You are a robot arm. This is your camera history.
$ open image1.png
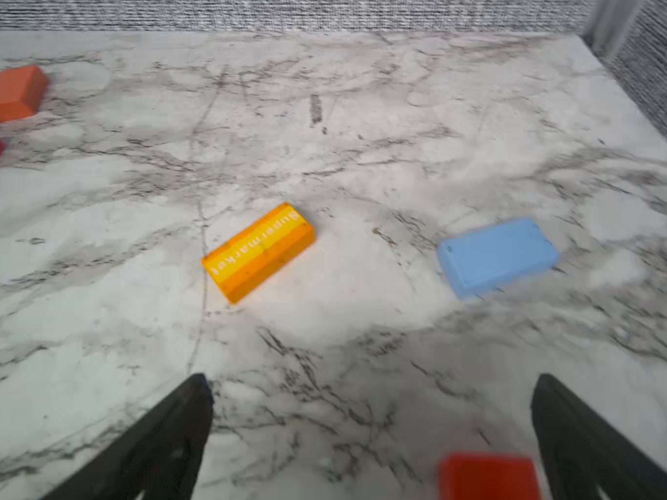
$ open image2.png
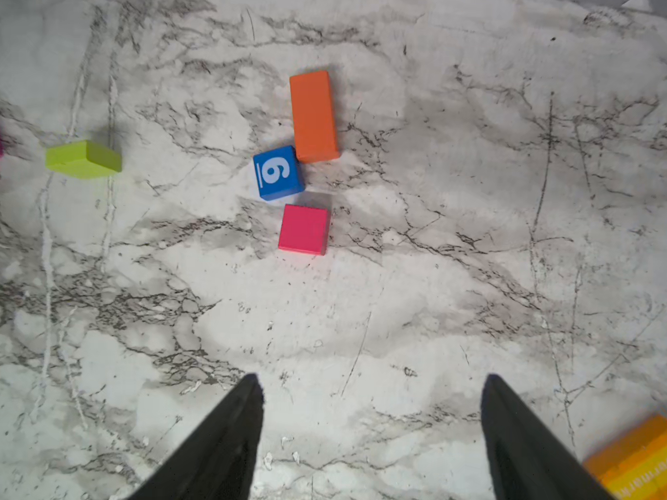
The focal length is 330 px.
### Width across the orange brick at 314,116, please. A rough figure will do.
3 centimeters

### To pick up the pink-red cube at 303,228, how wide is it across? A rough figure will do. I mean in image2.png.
3 centimeters

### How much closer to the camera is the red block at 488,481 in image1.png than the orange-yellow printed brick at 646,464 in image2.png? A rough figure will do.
8 centimeters

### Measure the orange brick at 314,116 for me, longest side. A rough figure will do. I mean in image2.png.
6 centimeters

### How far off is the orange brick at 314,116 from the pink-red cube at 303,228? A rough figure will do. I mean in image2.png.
8 centimeters

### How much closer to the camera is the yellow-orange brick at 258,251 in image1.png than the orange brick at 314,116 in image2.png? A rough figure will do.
6 centimeters

